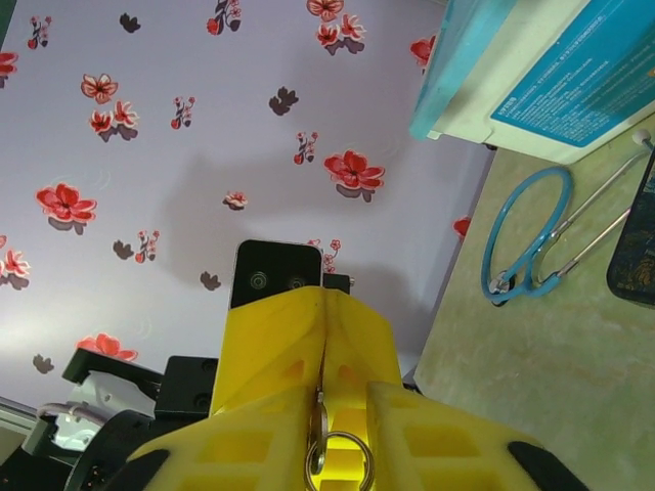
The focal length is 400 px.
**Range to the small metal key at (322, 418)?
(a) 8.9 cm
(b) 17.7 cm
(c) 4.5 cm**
a

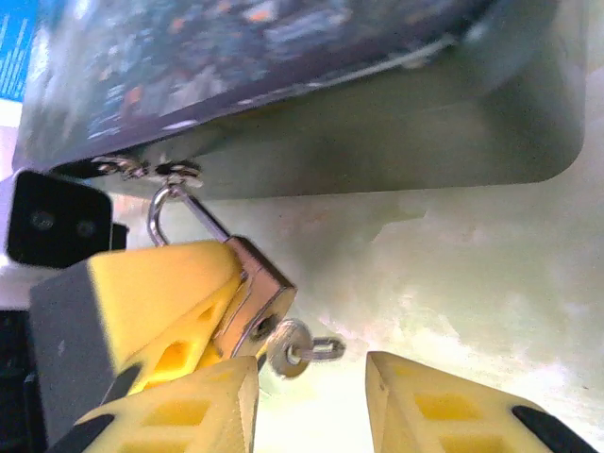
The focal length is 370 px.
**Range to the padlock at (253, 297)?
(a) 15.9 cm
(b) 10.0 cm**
b

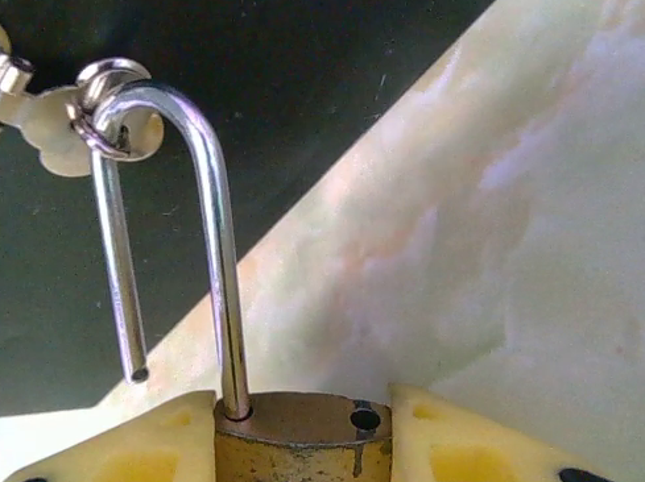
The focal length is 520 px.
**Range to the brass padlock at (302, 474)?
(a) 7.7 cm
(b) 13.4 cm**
a

